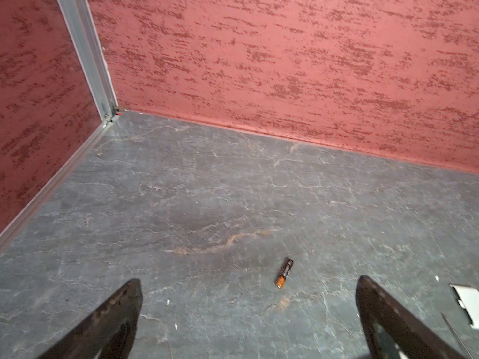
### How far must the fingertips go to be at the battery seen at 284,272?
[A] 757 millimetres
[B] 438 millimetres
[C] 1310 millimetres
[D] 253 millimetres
D

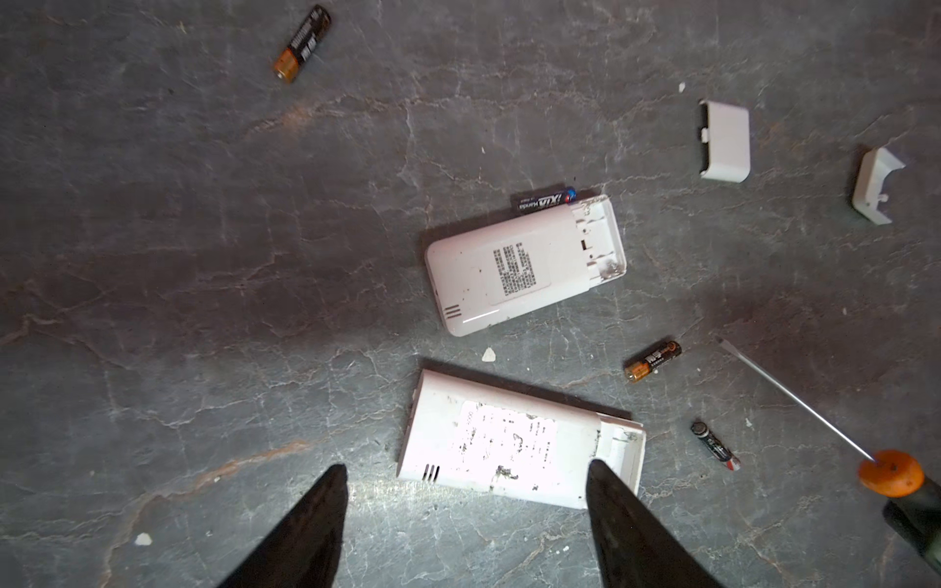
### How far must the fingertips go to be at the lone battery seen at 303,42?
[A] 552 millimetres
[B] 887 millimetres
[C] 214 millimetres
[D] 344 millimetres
C

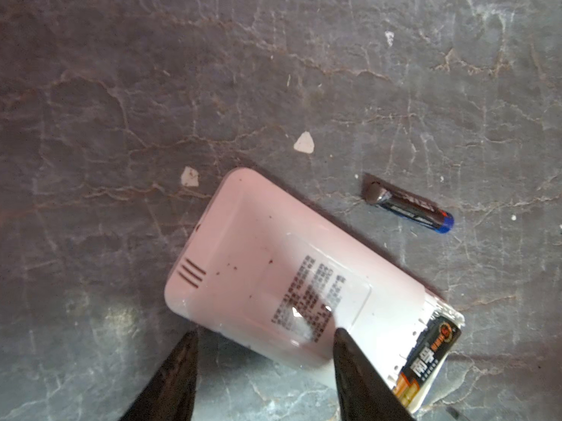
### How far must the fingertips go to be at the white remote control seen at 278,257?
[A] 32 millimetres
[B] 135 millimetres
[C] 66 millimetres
A

